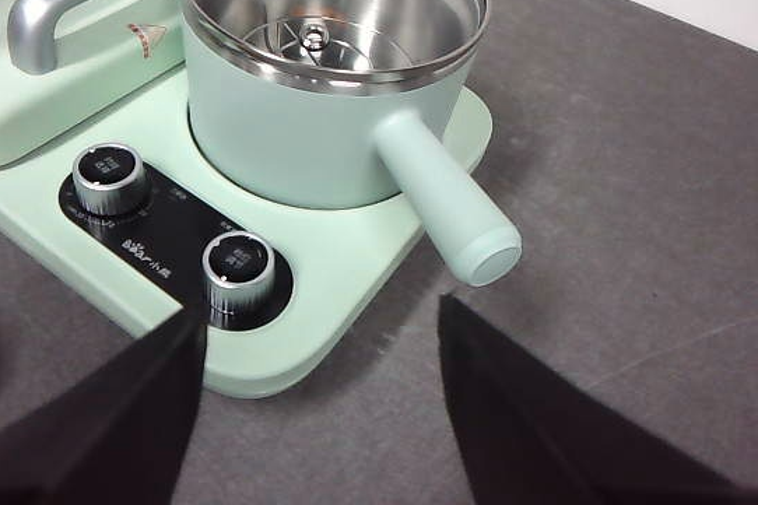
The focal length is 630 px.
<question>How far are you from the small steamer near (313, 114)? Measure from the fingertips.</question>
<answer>173 mm, roughly.</answer>
